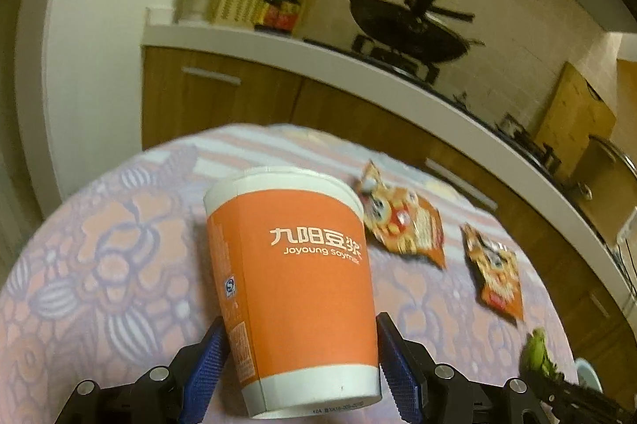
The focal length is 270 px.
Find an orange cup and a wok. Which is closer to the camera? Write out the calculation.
Orange cup: at (299, 295), depth ≈ 9.3 cm
Wok: at (409, 41), depth ≈ 40.9 cm
Depths: 9.3 < 40.9
Answer: orange cup
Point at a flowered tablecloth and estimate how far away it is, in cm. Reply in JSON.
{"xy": [97, 278], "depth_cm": 12.0}
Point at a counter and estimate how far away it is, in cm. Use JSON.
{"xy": [381, 85], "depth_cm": 31.9}
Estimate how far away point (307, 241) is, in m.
0.104
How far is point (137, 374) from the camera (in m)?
0.099
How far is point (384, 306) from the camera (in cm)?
17.1
